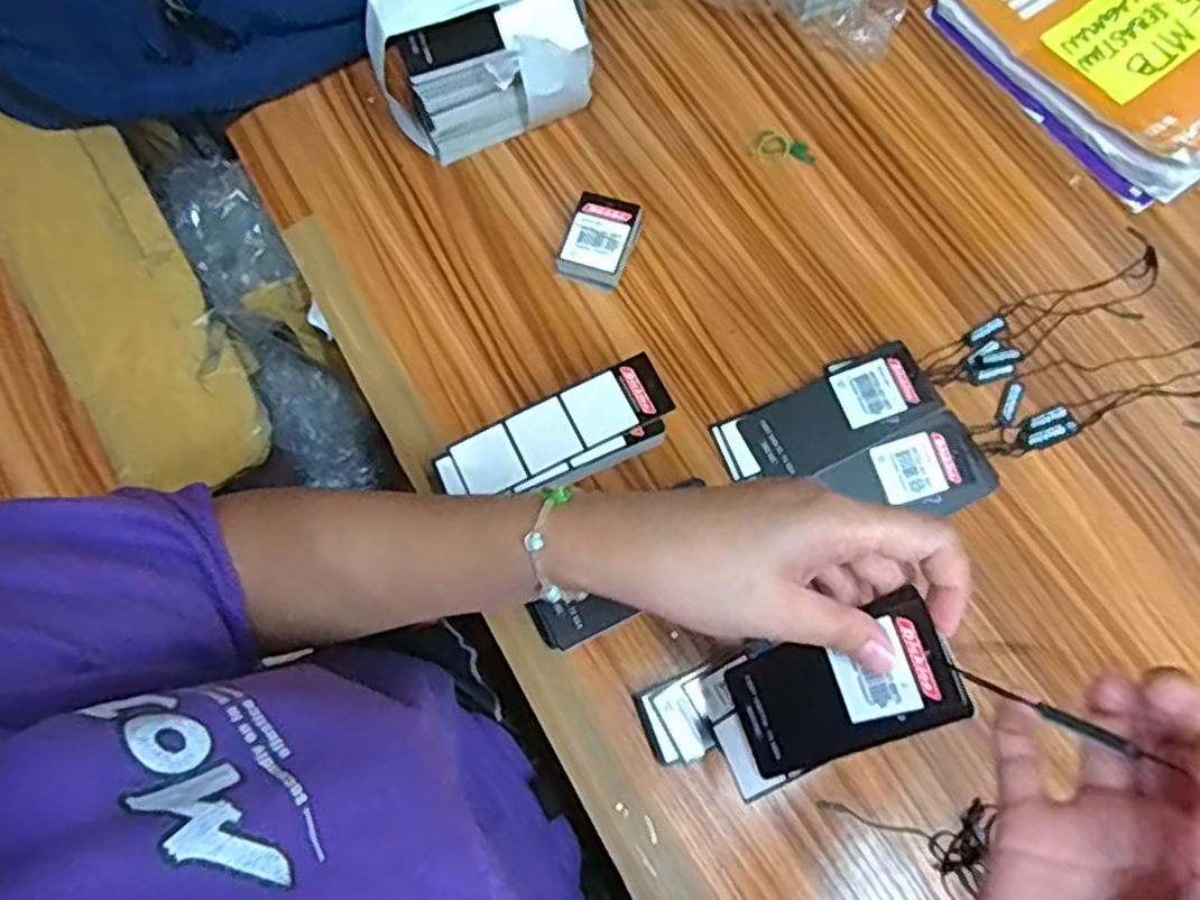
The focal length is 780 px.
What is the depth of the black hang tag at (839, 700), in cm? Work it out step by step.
Edge pixels: (720, 749), (948, 647)
Physical size ≈ 10.3 cm
Size in pixels = √((948 − 720)² + (749 − 647)²) = 250 px
Distance = focal length × physical size ÷ size in pixels = 780 × 10.3 ÷ 250 = 32.1 cm
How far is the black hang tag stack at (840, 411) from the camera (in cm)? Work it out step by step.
Edge pixels: (727, 472), (927, 376)
Physical size ≈ 12.8 cm
Size in pixels = √((927 − 727)² + (472 − 376)²) = 222 px
Distance = focal length × physical size ÷ size in pixels = 780 × 12.8 ÷ 222 = 45.0 cm
